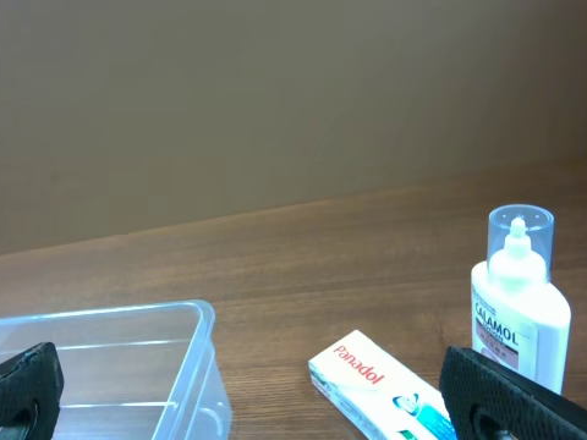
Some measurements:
[request] sideways offset the bottle at (519, 303) vs gripper
A rough figure will do. Say it as you would aloud.
[reply] Right by fourteen centimetres
[request] How far is the bottle at (519, 303) from where the picture was taken? A rough figure will do. Say it as you would aloud.
[reply] Twenty-one centimetres
